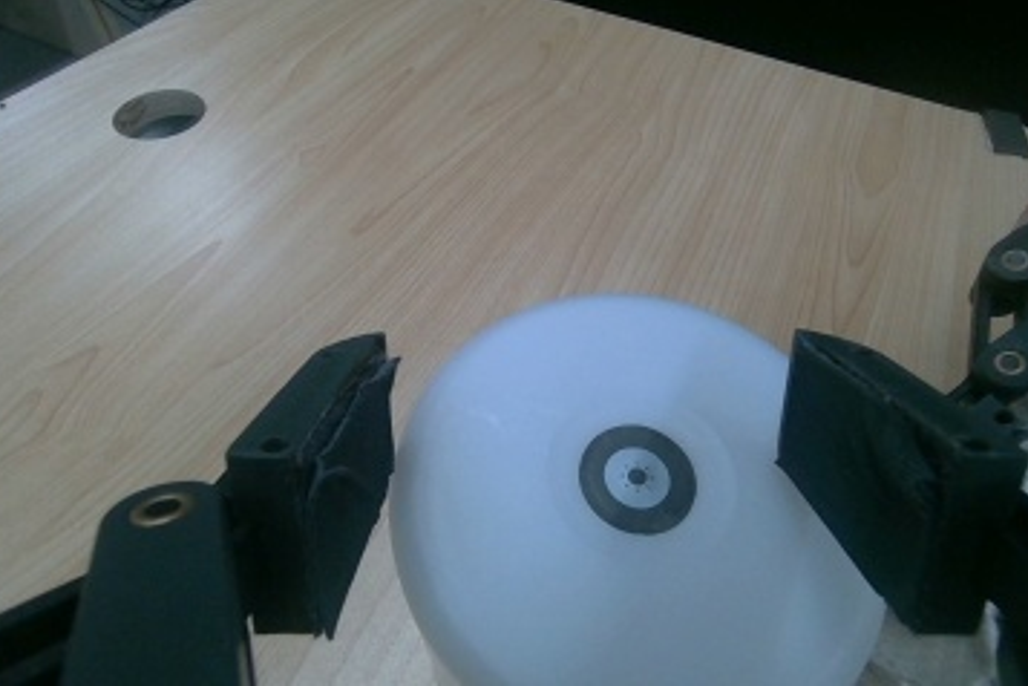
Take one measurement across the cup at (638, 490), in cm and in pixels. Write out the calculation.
Actual span ≈ 6.1 cm
Opposite edges: (393, 490), (796, 490)
Apparent span = 796 - 393 = 403 px
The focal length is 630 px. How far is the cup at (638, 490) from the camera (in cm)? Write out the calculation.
Distance = focal length * actual span / apparent span = 630 * 6.1 / 403 = 9.5 cm
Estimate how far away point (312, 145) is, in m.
0.341
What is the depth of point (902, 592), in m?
0.072
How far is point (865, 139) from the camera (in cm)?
37.0
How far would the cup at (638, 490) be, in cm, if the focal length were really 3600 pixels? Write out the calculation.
Distance = focal length * actual span / apparent span = 3600 * 6.1 / 403 = 54.5 cm
